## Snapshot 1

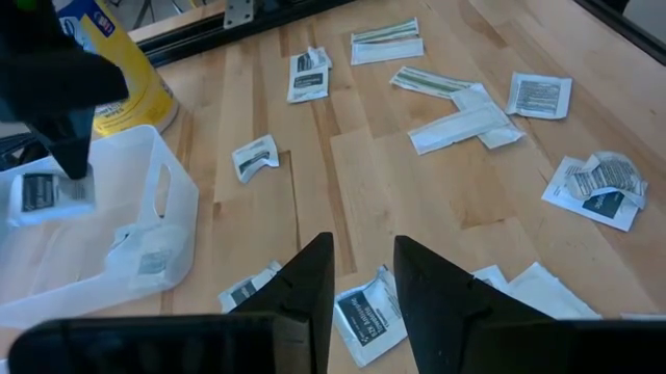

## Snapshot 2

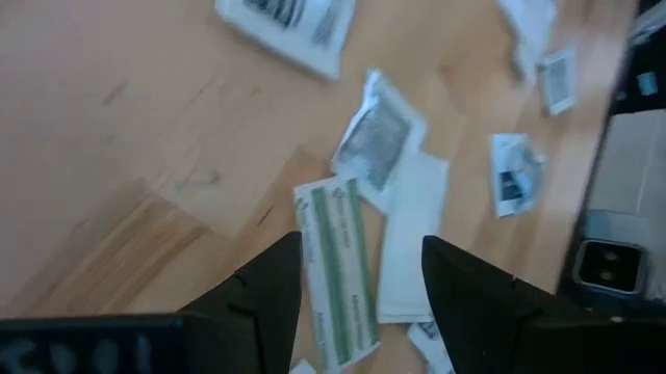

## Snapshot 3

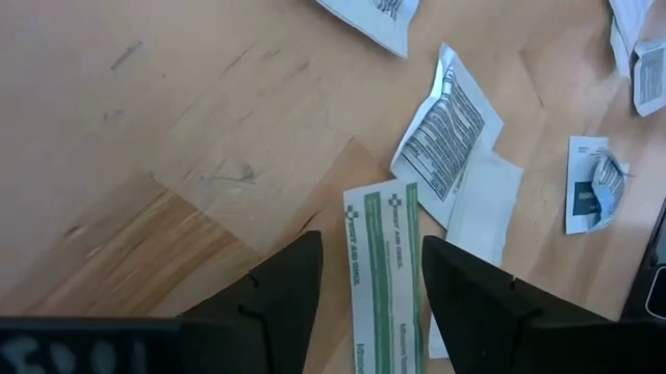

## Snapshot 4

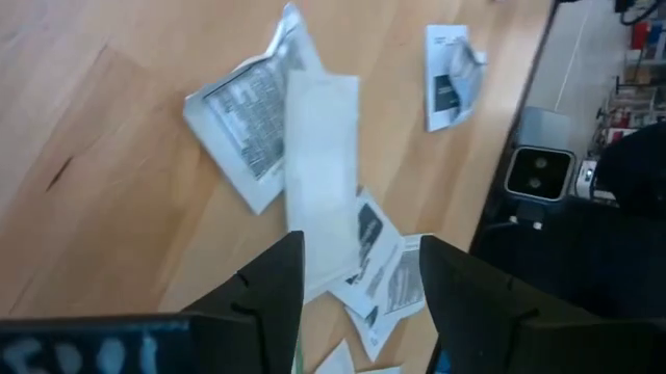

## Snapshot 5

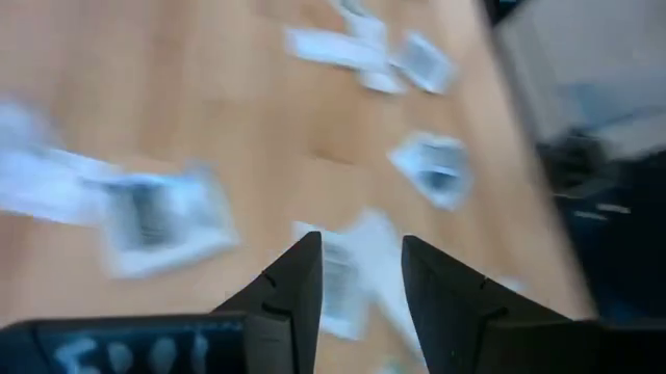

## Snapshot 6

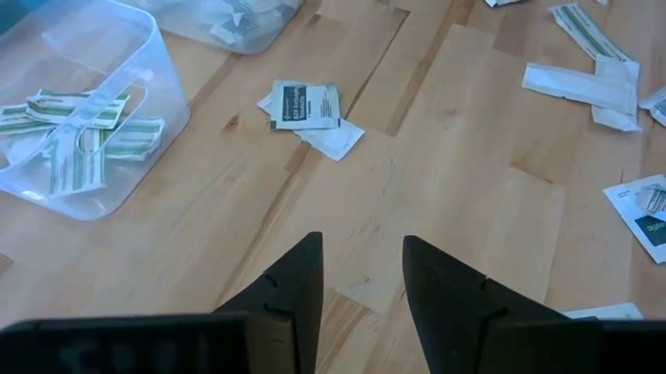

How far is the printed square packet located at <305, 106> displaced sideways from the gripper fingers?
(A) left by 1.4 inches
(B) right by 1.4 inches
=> (A) left by 1.4 inches
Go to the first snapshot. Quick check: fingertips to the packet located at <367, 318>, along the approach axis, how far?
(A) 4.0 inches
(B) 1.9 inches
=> (A) 4.0 inches
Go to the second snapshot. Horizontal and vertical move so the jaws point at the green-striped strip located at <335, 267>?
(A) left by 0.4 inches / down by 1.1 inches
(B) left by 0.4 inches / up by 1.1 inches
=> (A) left by 0.4 inches / down by 1.1 inches
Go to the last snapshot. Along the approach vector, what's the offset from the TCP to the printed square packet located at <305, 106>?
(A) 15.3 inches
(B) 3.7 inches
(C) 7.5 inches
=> (C) 7.5 inches
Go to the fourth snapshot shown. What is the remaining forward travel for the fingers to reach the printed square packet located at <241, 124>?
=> 0.5 inches
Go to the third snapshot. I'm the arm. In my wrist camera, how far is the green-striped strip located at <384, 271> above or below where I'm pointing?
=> down by 0.6 inches
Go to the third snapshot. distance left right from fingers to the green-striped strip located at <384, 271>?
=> right by 0.3 inches
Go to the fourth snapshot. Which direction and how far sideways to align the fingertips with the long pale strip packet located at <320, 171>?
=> left by 0.7 inches
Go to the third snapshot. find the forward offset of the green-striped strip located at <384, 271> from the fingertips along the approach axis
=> 0.4 inches
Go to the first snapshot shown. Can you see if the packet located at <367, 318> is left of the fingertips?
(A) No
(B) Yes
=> (A) No
